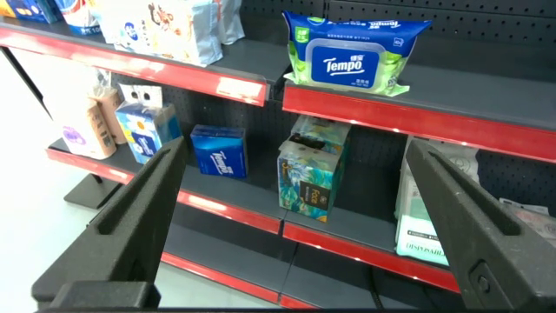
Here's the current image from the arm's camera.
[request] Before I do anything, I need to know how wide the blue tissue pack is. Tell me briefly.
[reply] The blue tissue pack is approximately 151 mm in width.
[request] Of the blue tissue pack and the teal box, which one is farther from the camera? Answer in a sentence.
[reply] Of the teal box and the blue tissue pack, the more remote from the camera is the blue tissue pack.
